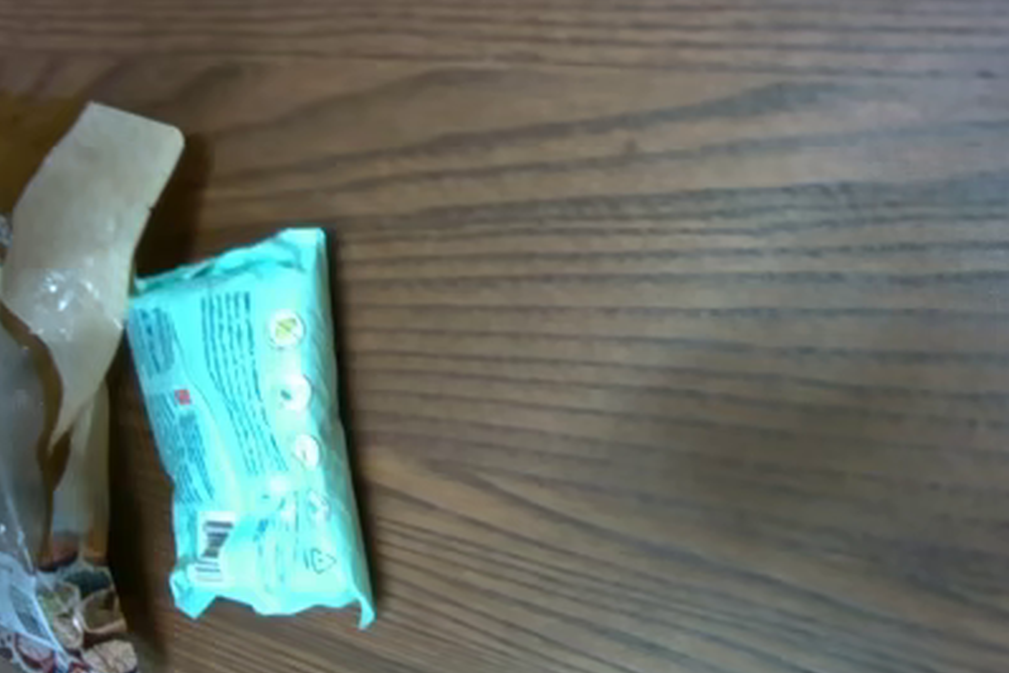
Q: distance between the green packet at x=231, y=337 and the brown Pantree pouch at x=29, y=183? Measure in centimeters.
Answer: 8.9 cm
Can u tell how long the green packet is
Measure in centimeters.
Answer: 12.1 cm
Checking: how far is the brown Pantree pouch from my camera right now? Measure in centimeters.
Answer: 26.7 cm
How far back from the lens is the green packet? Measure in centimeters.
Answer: 25.5 cm
